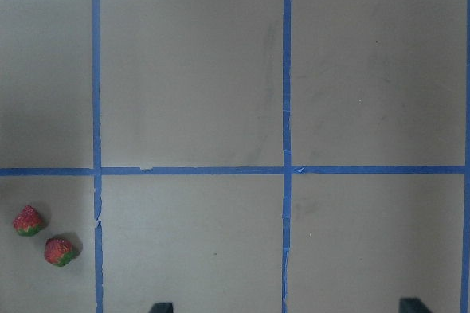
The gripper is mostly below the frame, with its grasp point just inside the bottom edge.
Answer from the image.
Relative to where the hand is now, is the strawberry @ (x=27, y=224) left or right?
left
Approach-axis distance from fingertips to the strawberry @ (x=27, y=224), please. Measure in cm.
28.3 cm
